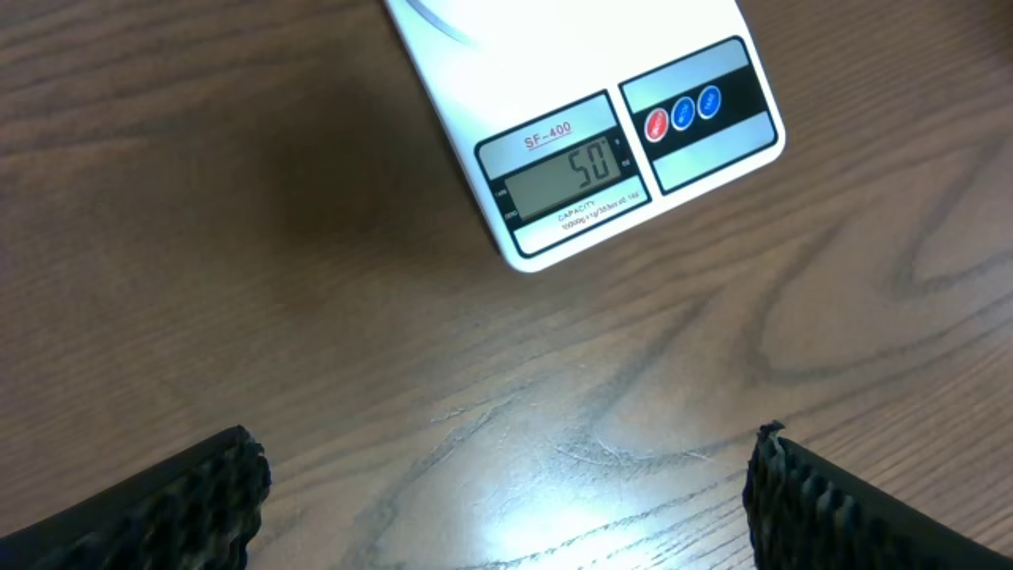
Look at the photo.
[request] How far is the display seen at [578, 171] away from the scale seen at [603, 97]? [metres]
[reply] 0.036 metres
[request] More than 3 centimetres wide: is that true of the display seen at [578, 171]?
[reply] No
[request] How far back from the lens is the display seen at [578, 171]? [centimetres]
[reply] That's 23.1 centimetres.
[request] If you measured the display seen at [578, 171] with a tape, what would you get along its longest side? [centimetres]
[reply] Looks like 5.0 centimetres.
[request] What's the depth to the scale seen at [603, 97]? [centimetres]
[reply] Roughly 23.2 centimetres.
